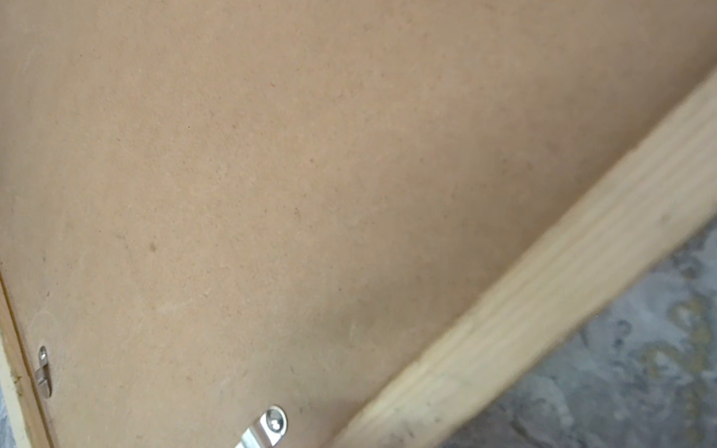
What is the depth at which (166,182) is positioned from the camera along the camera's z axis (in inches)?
6.06

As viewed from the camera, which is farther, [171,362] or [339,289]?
[171,362]

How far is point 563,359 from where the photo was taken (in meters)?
0.101

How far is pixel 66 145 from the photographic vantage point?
0.640 ft

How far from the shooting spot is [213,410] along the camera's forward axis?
135 mm

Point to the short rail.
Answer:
(569, 270)

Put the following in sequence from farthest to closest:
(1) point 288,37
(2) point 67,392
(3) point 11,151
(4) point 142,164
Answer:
(3) point 11,151, (2) point 67,392, (4) point 142,164, (1) point 288,37

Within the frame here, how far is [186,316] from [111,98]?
0.321ft

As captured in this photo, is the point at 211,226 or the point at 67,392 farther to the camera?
the point at 67,392

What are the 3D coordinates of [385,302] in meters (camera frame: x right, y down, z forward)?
(0.005, 0.018, 0.113)

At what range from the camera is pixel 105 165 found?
0.176 m

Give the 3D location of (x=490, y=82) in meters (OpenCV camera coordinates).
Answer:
(0.027, -0.028, 0.105)

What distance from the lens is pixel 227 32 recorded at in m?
0.144

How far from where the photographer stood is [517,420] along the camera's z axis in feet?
0.339

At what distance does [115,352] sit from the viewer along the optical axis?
16.3 cm

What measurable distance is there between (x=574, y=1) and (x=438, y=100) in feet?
0.097

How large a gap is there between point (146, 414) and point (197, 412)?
29 mm

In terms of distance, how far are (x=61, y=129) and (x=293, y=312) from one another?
0.160 m
